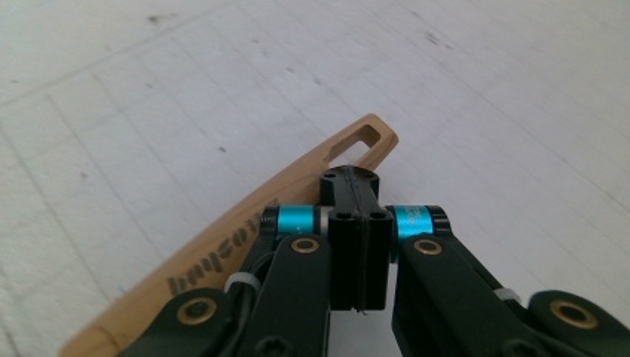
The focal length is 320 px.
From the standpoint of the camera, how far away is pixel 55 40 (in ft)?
0.49

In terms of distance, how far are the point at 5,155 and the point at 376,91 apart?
6.12 inches

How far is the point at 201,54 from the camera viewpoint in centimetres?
15.5

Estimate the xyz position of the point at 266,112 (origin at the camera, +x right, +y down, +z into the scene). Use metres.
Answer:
(-0.022, -0.029, 0.144)

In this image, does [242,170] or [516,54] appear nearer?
[242,170]

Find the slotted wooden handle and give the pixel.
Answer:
(245, 238)

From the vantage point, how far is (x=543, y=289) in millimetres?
122

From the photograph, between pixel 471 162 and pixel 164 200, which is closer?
pixel 164 200

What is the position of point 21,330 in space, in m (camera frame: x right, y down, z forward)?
(-0.090, 0.047, 0.099)

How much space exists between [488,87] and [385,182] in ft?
0.28

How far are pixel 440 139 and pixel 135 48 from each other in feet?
0.49

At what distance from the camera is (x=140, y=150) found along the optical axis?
0.13m

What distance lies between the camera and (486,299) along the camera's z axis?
5.5 centimetres

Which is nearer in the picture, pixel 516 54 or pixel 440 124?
pixel 440 124

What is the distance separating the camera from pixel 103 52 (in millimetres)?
149

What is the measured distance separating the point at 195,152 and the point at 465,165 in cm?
11.6

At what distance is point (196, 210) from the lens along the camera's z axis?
0.397 feet

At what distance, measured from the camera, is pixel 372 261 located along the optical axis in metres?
0.08
